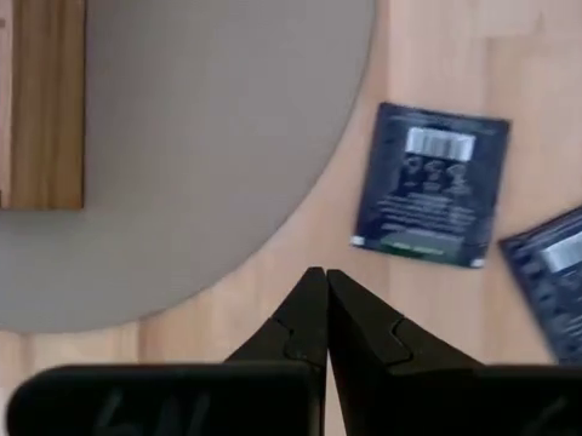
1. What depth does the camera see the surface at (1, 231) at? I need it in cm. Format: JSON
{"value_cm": 23.1}
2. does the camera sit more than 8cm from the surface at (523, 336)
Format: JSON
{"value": true}
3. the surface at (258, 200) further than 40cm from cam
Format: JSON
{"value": false}
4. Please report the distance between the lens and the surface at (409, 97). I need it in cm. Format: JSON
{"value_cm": 20.2}
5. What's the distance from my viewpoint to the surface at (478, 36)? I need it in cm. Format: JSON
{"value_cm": 19.7}
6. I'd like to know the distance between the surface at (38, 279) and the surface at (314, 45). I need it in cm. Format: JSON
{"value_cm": 20.6}
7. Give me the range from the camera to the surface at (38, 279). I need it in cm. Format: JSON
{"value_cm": 22.7}
